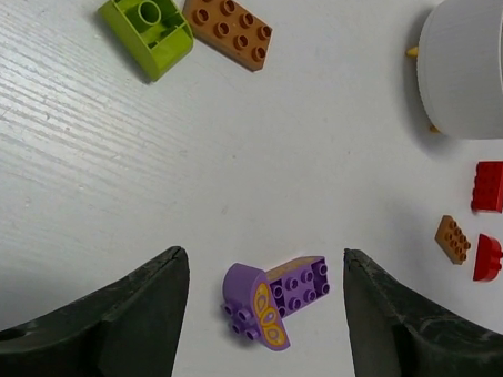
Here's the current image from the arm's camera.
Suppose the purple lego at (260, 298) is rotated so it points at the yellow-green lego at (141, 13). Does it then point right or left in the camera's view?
Left
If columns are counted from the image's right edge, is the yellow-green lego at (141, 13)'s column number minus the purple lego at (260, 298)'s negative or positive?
Positive
